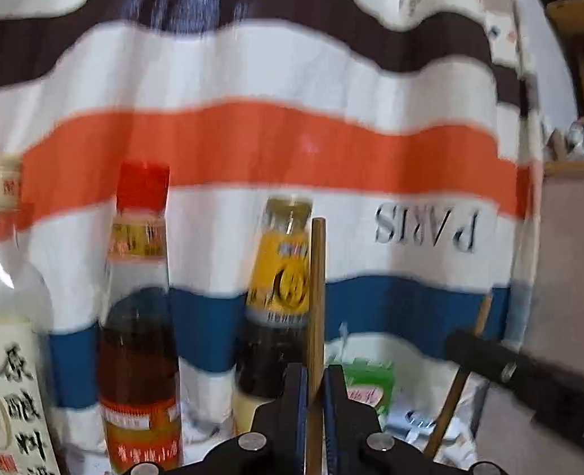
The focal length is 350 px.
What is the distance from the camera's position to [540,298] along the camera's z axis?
0.985 ft

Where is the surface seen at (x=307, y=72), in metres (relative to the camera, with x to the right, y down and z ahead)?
(0.010, -0.129, 0.248)

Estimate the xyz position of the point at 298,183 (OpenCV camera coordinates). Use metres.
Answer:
(0.005, -0.041, 0.265)

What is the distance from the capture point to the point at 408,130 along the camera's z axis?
31.2cm

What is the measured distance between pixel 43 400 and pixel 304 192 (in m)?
0.243

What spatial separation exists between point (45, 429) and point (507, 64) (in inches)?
21.89

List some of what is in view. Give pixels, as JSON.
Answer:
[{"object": "upright chopstick", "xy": [316, 314]}]

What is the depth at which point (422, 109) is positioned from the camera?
29.2cm

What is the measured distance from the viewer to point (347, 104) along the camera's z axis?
0.280 m

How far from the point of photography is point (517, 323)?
31.0cm

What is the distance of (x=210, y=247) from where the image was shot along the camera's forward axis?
9.47 inches

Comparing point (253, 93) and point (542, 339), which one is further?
point (542, 339)

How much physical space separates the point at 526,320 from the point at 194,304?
335mm

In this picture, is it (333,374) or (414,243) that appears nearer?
(333,374)

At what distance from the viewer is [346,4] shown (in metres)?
0.260

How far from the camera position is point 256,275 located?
0.792 feet

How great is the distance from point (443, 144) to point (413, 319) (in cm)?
15.8

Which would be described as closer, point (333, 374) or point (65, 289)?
point (333, 374)
